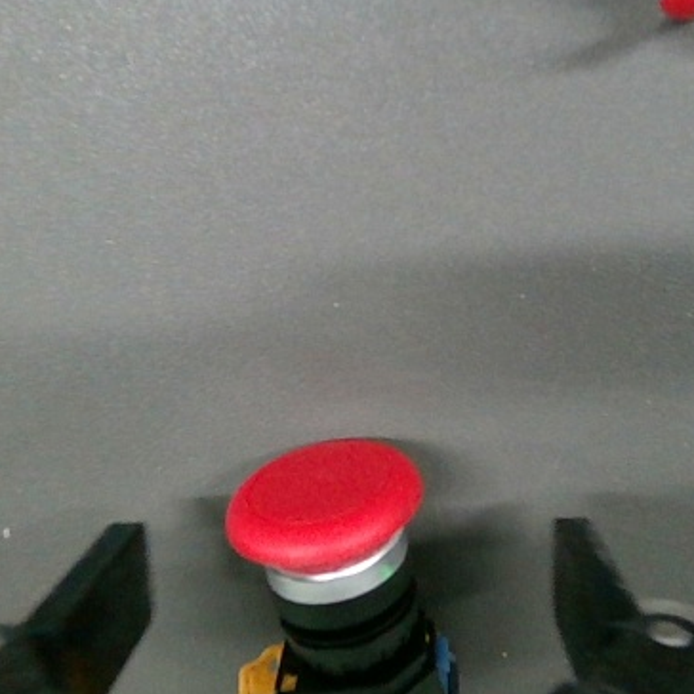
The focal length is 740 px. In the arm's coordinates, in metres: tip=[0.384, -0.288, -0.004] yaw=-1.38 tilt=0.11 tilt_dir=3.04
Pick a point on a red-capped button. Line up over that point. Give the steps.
Red-capped button: at (328, 561)
Where the gripper would land: (354, 573)
Error right in the picture ≈ -0.001 m
Error up in the picture ≈ 0.021 m
Picture right, in the arm's axes = (cos(yaw), sin(yaw)) = (cos(-1.38), sin(-1.38)) = (0.190, -0.982)
Picture up, in the arm's axes = (-sin(yaw), cos(yaw)) = (0.982, 0.190)
Move = error right · picture right + error up · picture up = -0.001 · (0.190, -0.982) + 0.021 · (0.982, 0.190) = (0.020, 0.005) m
Goal = tip + move = (0.384, -0.288) + (0.020, 0.005) = (0.404, -0.283) m
Length of the move = √(0.020² + 0.005²) = 0.021 m
Lined up already (within 0.02 m)? 0.021 ≥ 0.02, so no
